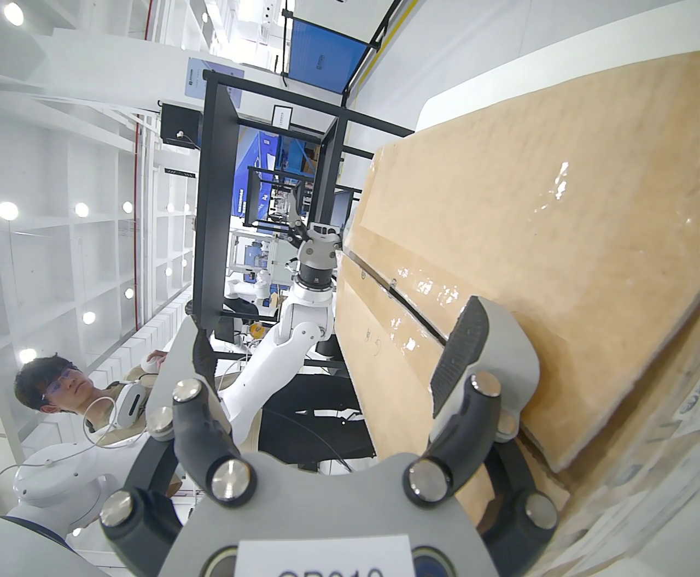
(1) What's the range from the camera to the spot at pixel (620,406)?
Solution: Approx. 0.063 metres
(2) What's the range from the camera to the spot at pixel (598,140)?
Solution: Approx. 0.072 metres
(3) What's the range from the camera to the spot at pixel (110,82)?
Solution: Approx. 3.061 metres
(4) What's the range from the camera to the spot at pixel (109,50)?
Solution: Approx. 2.912 metres
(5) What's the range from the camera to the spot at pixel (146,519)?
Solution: Approx. 0.057 metres
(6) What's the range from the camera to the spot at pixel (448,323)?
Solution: Approx. 0.131 metres
